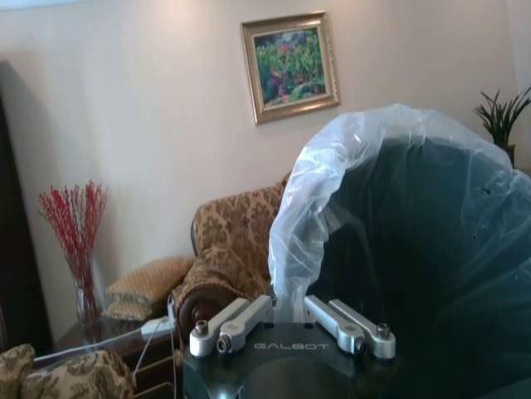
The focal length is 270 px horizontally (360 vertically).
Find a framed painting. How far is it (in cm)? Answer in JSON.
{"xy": [288, 49], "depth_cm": 244.6}
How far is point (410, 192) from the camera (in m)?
0.272
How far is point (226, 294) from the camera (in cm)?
144.8
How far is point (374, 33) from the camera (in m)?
2.649
